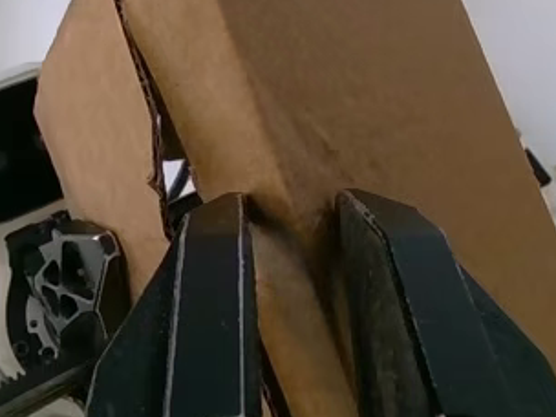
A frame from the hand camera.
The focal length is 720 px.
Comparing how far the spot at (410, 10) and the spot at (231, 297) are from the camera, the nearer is the spot at (231, 297).
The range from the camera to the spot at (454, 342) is 2.6 in.
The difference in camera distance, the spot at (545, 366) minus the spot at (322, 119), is -1.6 in.
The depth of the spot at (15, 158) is 8.8 in.
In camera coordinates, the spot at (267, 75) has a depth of 4.1 in.
